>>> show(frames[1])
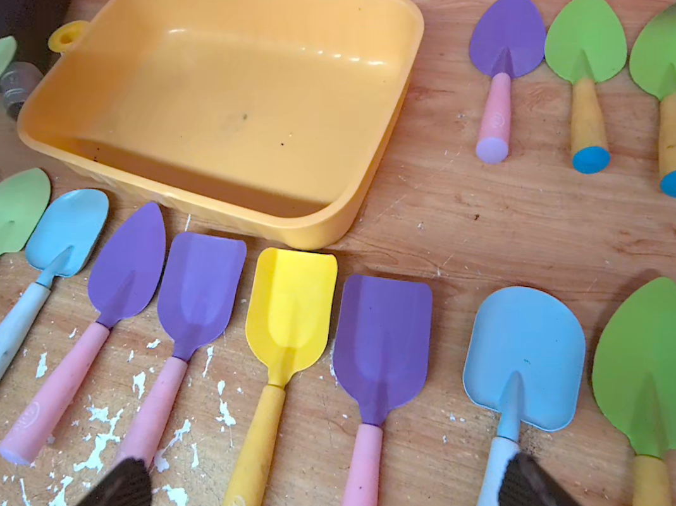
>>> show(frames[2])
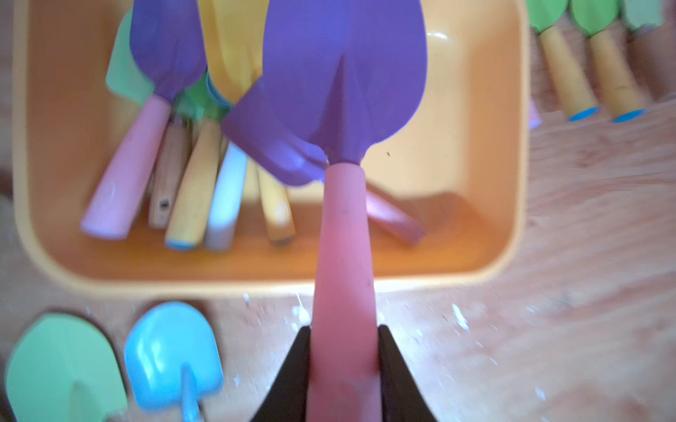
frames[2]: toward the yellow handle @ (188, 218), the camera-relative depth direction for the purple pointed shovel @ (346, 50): farther
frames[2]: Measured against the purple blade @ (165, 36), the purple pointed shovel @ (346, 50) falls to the right in the image.
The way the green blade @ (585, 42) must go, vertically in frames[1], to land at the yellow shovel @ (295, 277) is down.
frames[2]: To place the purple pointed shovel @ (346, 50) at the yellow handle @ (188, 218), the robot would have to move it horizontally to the left in the image.
